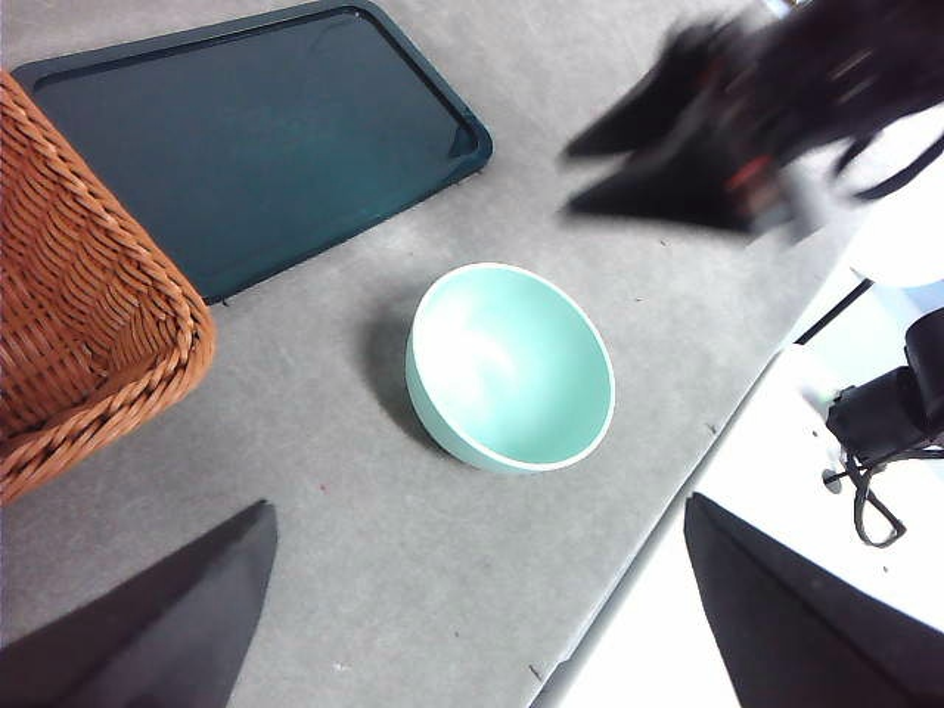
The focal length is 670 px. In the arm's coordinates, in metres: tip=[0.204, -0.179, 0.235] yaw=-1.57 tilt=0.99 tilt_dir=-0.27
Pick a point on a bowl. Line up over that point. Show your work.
Bowl: at (509, 366)
Spot straight below the gripper: (295, 680)
Gap right in the picture ≈ 0.106 m
Gap up in the picture ≈ 0.183 m
Picture right, in the arm's axes = (cos(yaw), sin(yaw)) = (cos(-1.57), sin(-1.57)) = (0.001, -1.000)
Picture up, in the arm's axes = (-sin(yaw), cos(yaw)) = (1.000, 0.001)
Move = gap right × picture right + gap up × picture up = 0.106 × (0.001, -1.000) + 0.183 × (1.000, 0.001) = (0.183, -0.106) m
New position = tip + move = (0.204, -0.179) + (0.183, -0.106) = (0.387, -0.285) m
Distance to move = √(0.183² + (-0.106)²) = 0.211 m
Lined up before the move (within 0.02 m)? 0.211 ≥ 0.02, so no
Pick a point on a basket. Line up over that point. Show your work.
Basket: at (74, 310)
Spot straight below the gripper: (295, 680)
Gap right in the picture ≈ -0.123 m
Gap up in the picture ≈ 0.140 m
Picture right, in the arm's axes = (cos(yaw), sin(yaw)) = (cos(-1.57), sin(-1.57)) = (0.001, -1.000)
Picture up, in the arm's axes = (-sin(yaw), cos(yaw)) = (1.000, 0.001)
Move = gap right × picture right + gap up × picture up = -0.123 × (0.001, -1.000) + 0.140 × (1.000, 0.001) = (0.140, 0.123) m
New position = tip + move = (0.204, -0.179) + (0.140, 0.123) = (0.344, -0.056) m
Distance to move = √(0.140² + 0.123²) = 0.186 m
Lined up before the move (within 0.02 m)? 0.186 ≥ 0.02, so no
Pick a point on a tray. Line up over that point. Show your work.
Tray: at (251, 133)
Spot straight below the gripper: (295, 680)
Gap right in the picture ≈ -0.073 m
Gap up in the picture ≈ 0.294 m
Picture right, in the arm's axes = (cos(yaw), sin(yaw)) = (cos(-1.57), sin(-1.57)) = (0.001, -1.000)
Picture up, in the arm's axes = (-sin(yaw), cos(yaw)) = (1.000, 0.001)
Move = gap right × picture right + gap up × picture up = -0.073 × (0.001, -1.000) + 0.294 × (1.000, 0.001) = (0.294, 0.073) m
New position = tip + move = (0.204, -0.179) + (0.294, 0.073) = (0.498, -0.106) m
Distance to move = √(0.294² + 0.073²) = 0.303 m
Lined up before the move (within 0.02 m)? 0.303 ≥ 0.02, so no
